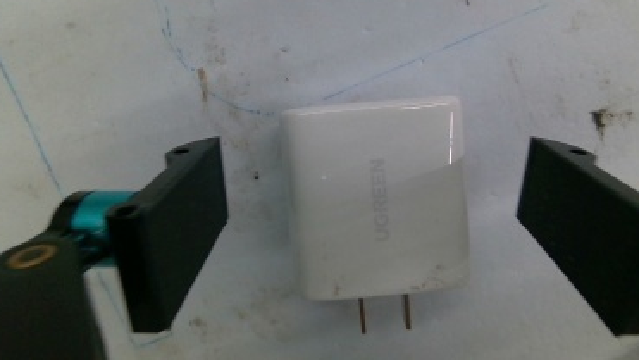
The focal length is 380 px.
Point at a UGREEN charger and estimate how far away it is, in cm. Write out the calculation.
Position in the image: (372, 154)
Endpoints: (370, 104), (384, 294)
Size in pixels = √((384 - 370)² + (294 - 104)²) = 191 px
Actual size ≈ 4.7 cm
Distance from the camera = focal length · actual size / size in pixels = 380 · 4.7 / 191 = 9.4 cm
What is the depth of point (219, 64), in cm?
11.7
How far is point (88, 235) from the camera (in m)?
0.073
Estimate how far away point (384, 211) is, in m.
0.091
